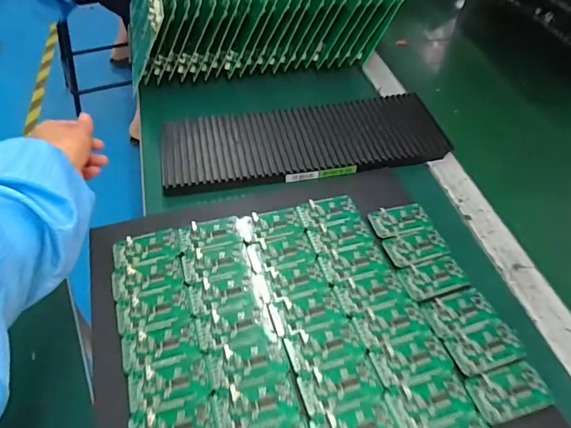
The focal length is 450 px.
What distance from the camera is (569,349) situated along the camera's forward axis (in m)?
0.47

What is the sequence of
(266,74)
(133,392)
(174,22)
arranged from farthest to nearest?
(266,74)
(174,22)
(133,392)

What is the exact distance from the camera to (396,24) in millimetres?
1205

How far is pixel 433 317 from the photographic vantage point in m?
0.47

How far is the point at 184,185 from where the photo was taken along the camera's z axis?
58.8cm

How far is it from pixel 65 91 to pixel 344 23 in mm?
1466

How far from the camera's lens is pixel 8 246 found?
1.000 feet

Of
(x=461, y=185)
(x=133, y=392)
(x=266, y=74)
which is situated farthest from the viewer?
(x=266, y=74)

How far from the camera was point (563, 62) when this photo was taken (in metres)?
0.88

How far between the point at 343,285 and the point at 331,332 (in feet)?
0.19

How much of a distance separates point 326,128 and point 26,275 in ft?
1.53

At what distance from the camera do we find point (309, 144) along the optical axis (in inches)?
25.58

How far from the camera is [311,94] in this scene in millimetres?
774

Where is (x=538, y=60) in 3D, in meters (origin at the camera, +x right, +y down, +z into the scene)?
(0.509, -0.308, 0.900)

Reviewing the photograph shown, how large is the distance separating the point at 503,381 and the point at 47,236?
1.414 ft

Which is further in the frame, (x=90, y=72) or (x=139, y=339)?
(x=90, y=72)

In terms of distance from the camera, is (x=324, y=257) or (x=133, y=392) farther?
(x=324, y=257)

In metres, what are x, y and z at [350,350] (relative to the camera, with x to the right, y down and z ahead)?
(0.065, 0.136, 0.449)

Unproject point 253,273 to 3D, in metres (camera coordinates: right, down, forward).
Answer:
(-0.036, 0.068, 0.505)

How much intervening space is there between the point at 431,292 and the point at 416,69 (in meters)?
0.86

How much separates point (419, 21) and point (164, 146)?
0.90 m

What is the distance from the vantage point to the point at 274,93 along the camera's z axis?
0.78 meters

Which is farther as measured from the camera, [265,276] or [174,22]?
[174,22]
